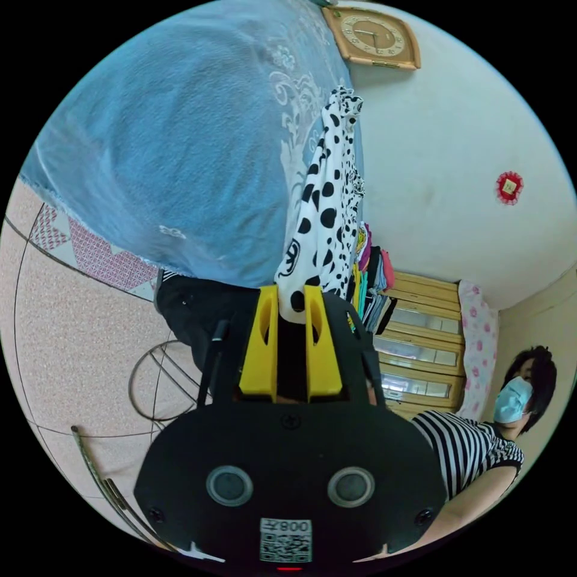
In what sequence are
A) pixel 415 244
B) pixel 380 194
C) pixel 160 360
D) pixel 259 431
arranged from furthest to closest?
pixel 415 244, pixel 380 194, pixel 160 360, pixel 259 431

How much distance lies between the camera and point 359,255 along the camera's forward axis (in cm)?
114.8

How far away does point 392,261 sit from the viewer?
1840mm

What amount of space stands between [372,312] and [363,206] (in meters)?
0.899

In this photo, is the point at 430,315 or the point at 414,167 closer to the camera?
the point at 414,167

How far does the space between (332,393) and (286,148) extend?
0.645ft

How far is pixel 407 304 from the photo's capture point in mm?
1757

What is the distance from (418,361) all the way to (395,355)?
316 mm

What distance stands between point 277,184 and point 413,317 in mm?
2217

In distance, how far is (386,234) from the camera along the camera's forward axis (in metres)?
1.443

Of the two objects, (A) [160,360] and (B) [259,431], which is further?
(A) [160,360]

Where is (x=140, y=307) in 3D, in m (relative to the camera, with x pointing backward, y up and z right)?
(-0.461, -0.048, -0.541)

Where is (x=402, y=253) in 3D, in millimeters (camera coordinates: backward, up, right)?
(-1623, 456, 1246)

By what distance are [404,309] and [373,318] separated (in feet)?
2.669

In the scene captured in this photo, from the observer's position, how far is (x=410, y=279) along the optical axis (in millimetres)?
1847

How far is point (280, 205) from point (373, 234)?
1.695m

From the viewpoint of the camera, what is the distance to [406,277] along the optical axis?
1.876 m

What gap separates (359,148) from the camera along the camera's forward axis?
652 mm

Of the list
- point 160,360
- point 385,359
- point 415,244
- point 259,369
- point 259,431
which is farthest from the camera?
point 385,359

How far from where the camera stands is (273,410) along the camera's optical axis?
1.96 inches

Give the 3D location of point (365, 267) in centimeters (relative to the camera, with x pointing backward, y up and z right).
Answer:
(-142.9, 23.7, 66.6)

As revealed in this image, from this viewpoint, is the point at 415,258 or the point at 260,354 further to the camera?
the point at 415,258

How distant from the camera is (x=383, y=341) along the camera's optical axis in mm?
1774
